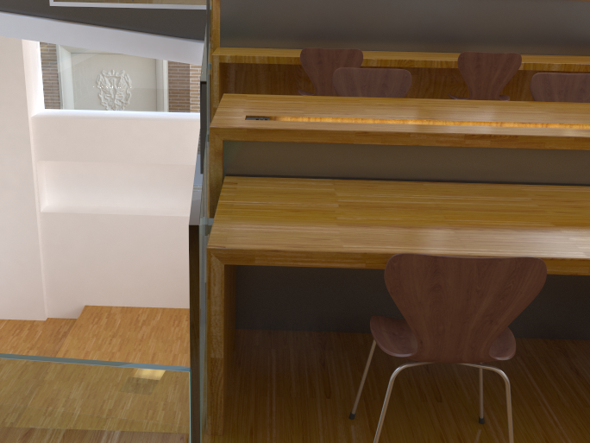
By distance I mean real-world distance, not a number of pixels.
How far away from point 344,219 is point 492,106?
4.27 feet

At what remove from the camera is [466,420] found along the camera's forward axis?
2.42 meters

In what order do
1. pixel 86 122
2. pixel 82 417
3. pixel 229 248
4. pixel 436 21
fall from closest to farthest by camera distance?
pixel 82 417, pixel 229 248, pixel 436 21, pixel 86 122

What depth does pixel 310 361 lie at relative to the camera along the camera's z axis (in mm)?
2741

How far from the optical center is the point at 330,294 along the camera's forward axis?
2.92m

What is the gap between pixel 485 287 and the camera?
1873mm

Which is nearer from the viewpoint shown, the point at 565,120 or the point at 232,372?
the point at 232,372

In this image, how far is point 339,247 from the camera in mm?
2126

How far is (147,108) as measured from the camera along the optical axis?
1282cm

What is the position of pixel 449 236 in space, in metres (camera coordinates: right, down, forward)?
(0.45, 0.04, 2.25)

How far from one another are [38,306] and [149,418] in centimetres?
1242

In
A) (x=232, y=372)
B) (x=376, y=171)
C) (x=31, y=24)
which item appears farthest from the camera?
(x=31, y=24)

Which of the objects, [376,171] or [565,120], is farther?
[565,120]

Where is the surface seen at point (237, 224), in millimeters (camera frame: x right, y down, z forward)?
(-172, 8, 2285)

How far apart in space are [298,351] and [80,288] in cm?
1145

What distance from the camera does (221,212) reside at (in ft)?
7.82

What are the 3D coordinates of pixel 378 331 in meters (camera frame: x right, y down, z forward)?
(0.23, 0.30, 2.12)

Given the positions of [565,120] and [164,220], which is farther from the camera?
[164,220]

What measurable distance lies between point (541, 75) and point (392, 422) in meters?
2.18

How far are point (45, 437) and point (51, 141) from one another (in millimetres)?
11575

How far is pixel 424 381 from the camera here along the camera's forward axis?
2.64m

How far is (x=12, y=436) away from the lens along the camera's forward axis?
183 cm

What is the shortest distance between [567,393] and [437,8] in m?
3.46
